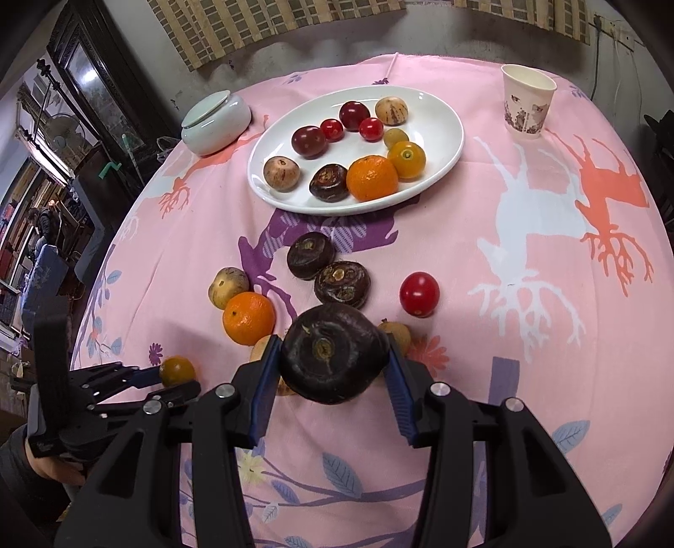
<question>To make the centring error on the paper cup worse, should the camera be rotated right or left?</question>
<answer>left</answer>
<question>Would the test x < width / 2 evaluate to true for the paper cup?</question>
<answer>no</answer>
<question>In image terms, which way, right or left, should the gripper shift to go from the red tomato at pixel (420, 290) over to the dark chestnut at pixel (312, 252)?</question>
<answer>left</answer>
<question>Horizontally speaking, is the dark chestnut between the red tomato at pixel (420, 290) and the right edge of the image?</question>
<answer>no</answer>
